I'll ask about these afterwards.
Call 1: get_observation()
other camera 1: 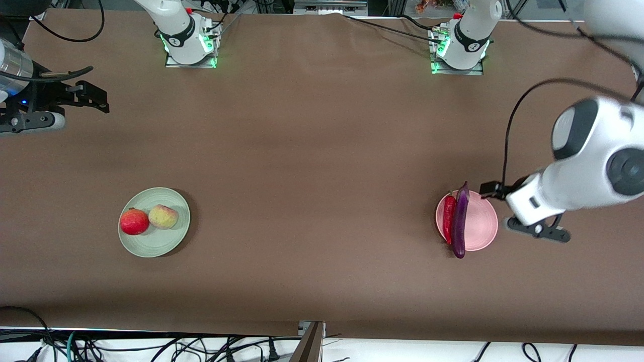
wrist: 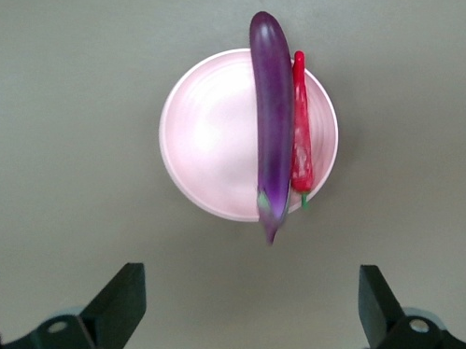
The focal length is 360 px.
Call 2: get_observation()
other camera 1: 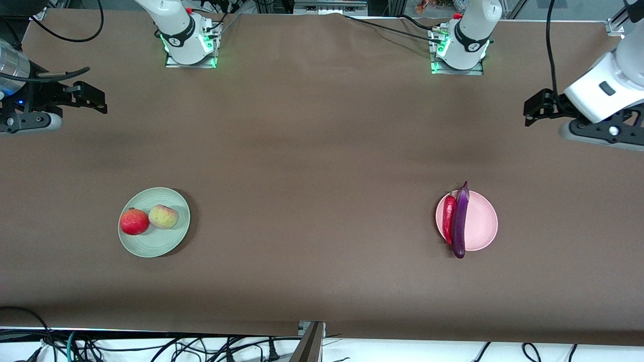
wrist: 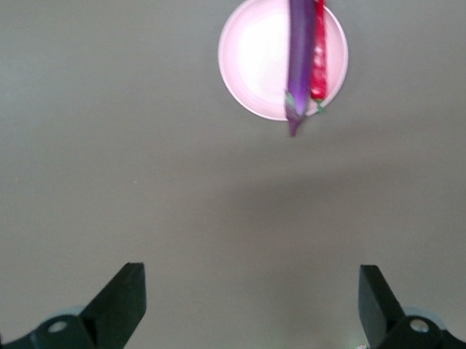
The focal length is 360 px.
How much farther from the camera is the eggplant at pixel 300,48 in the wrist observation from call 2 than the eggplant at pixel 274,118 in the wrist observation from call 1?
158 millimeters
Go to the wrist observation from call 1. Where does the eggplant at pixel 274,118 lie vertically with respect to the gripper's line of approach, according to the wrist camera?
62 millimeters up
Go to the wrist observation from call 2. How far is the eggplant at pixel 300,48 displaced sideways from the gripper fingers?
44 millimeters right
